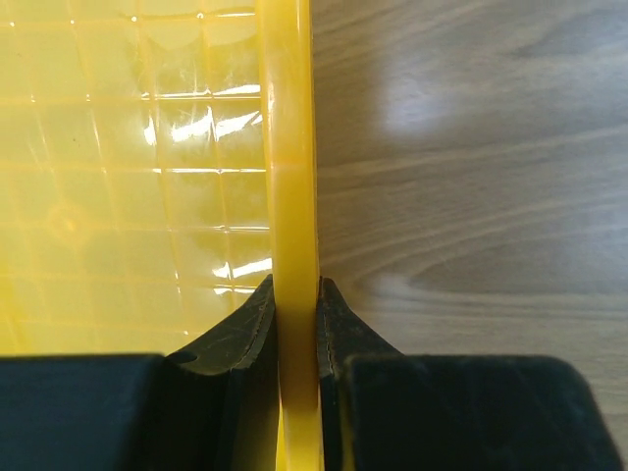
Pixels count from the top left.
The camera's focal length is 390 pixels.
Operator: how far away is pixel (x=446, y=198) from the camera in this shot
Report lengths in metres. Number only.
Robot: 0.142
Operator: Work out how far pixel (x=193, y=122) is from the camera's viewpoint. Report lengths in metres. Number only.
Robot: 0.155
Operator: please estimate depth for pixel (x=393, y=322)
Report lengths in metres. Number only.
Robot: 0.168
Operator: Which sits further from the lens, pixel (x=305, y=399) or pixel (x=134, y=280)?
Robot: pixel (x=134, y=280)
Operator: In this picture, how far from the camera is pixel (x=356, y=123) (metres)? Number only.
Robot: 0.143
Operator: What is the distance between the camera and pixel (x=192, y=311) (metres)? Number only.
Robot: 0.188
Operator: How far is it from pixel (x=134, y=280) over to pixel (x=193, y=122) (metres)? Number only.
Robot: 0.084
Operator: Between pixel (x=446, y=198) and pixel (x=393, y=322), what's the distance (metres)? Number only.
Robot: 0.059
